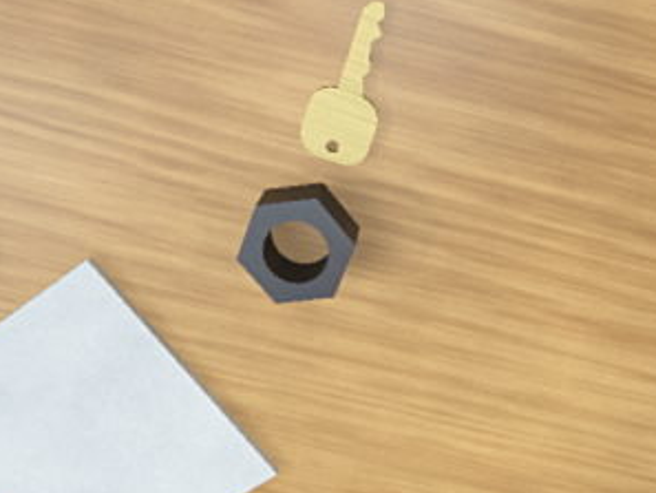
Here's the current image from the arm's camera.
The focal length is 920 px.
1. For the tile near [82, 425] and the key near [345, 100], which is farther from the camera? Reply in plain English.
When the tile near [82, 425] and the key near [345, 100] are compared by camera distance, the farther is the tile.
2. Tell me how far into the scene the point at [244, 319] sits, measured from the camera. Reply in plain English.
From the viewpoint of this photo, the point at [244, 319] is 12.2 inches away.
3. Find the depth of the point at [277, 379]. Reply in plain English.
Measured from the camera, the point at [277, 379] is 12.4 inches away.
